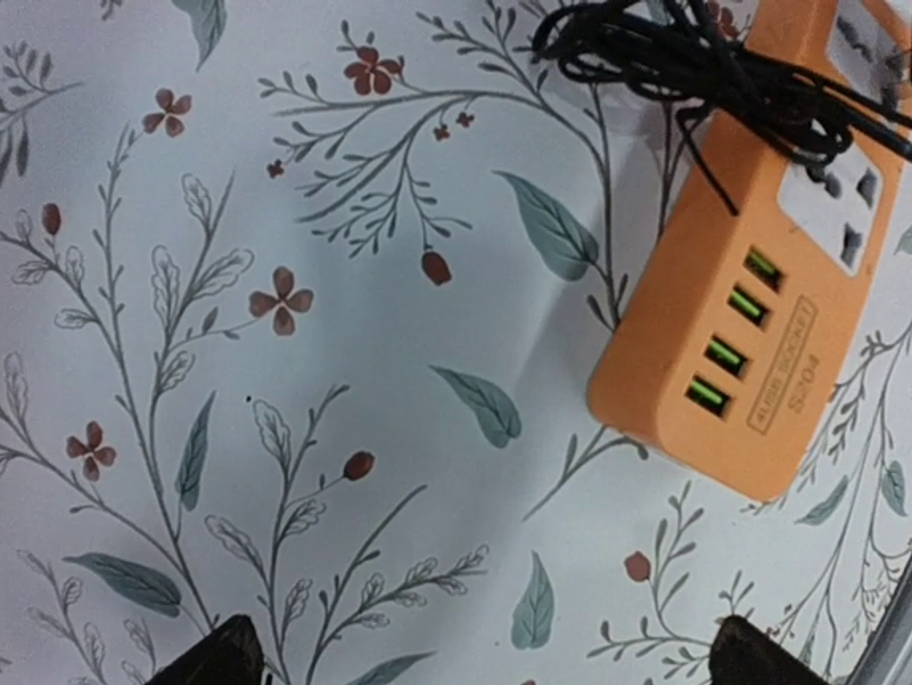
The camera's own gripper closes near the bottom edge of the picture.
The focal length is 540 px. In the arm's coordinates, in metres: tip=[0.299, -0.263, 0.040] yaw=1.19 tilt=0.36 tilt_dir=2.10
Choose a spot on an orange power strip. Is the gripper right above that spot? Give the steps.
Orange power strip: pixel (720, 365)
Spot straight below the gripper: (449, 557)
Gap right in the picture ≈ 0.055 m
Gap up in the picture ≈ 0.051 m
Picture right, in the arm's axes = (cos(yaw), sin(yaw)) = (cos(1.19), sin(1.19)) = (0.372, 0.928)
Picture up, in the arm's axes = (-sin(yaw), cos(yaw)) = (-0.928, 0.372)
Move = gap right × picture right + gap up × picture up = 0.055 × (0.372, 0.928) + 0.051 × (-0.928, 0.372) = (-0.027, 0.070) m
New position = tip + move = (0.299, -0.263) + (-0.027, 0.070) = (0.272, -0.193) m
Distance to move = √((-0.027)² + 0.070²) = 0.075 m
Lined up (within 0.02 m)? 0.075 ≥ 0.02, so no
